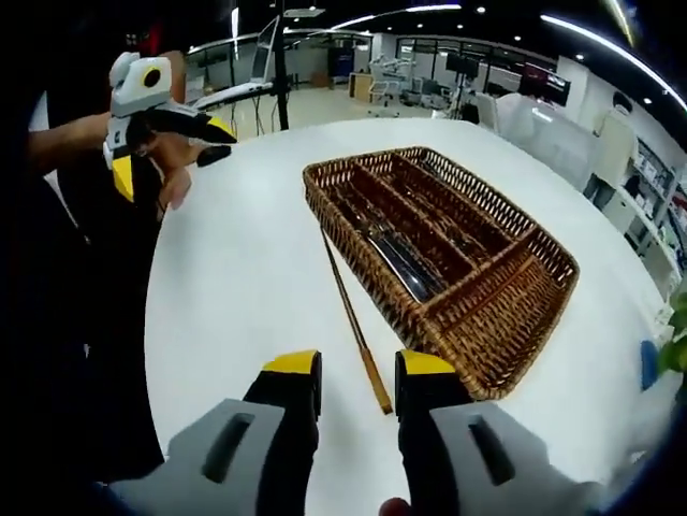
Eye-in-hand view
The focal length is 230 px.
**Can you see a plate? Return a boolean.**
False

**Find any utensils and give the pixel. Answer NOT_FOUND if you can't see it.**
(403, 263)

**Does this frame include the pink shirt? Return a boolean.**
False

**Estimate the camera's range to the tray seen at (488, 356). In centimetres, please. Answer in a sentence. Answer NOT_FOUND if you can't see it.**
The distance between the camera and the tray seen at (488, 356) comes out to 17.7 cm.

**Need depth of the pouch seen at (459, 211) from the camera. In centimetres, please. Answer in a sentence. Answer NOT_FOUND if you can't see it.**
NOT_FOUND

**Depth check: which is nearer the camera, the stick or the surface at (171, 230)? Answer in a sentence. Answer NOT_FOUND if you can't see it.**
Measured from the camera, the closer of the stick and the surface at (171, 230) is the stick.

